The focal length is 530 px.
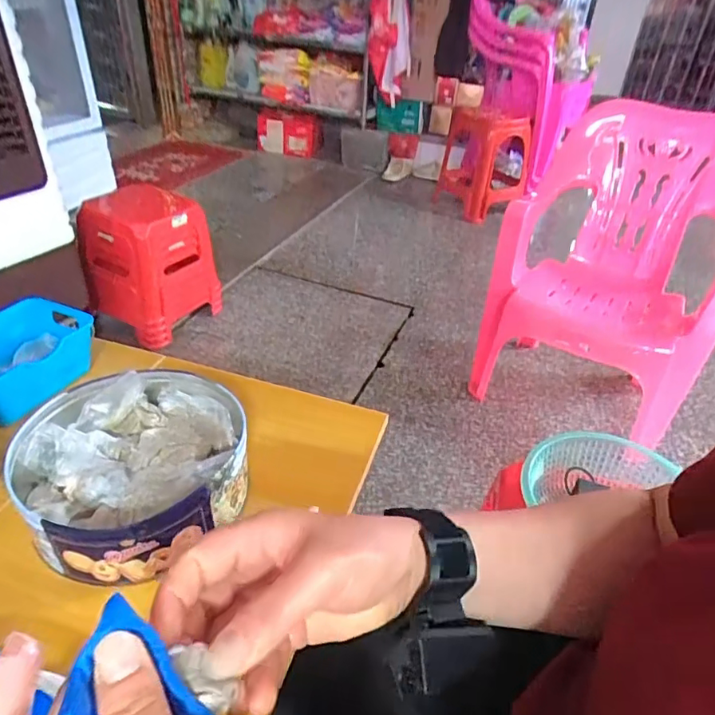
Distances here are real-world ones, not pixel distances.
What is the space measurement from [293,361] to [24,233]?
2.183 feet

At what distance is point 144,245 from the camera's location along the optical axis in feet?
4.177

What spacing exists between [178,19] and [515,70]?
1.445 m

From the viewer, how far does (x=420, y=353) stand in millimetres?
1467

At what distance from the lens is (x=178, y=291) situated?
1424 millimetres

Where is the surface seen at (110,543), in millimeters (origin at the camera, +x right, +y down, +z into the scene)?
(-182, 137, 390)

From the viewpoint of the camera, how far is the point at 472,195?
7.823 feet

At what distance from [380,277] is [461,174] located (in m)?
0.824

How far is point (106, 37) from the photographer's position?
2328 millimetres

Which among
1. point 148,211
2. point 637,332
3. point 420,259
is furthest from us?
point 420,259

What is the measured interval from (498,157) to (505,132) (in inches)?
3.72

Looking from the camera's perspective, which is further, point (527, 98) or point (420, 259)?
point (527, 98)

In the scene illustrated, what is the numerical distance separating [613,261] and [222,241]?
3.807 ft

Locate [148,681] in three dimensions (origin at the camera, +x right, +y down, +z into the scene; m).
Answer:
(-0.082, 0.127, 0.208)

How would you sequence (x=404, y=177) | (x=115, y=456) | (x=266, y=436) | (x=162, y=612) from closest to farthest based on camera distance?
(x=162, y=612) → (x=115, y=456) → (x=266, y=436) → (x=404, y=177)

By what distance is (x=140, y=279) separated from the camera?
1.327 m

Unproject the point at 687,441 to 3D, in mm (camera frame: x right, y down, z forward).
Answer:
(772, 197, 1242)

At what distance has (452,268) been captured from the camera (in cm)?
185.3

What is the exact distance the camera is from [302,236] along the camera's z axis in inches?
76.55

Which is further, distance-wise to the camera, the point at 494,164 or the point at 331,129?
the point at 331,129

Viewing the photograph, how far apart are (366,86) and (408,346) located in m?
1.448

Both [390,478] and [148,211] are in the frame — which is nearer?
[390,478]

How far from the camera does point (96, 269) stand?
1343 mm
